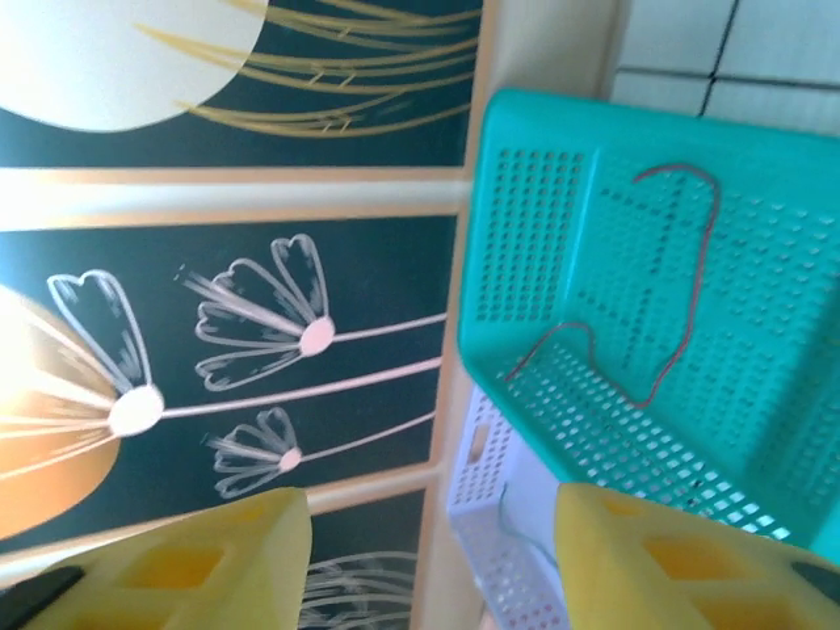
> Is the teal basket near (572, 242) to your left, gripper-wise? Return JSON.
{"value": false}
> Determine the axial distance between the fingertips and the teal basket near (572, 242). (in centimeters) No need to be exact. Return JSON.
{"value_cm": 41}
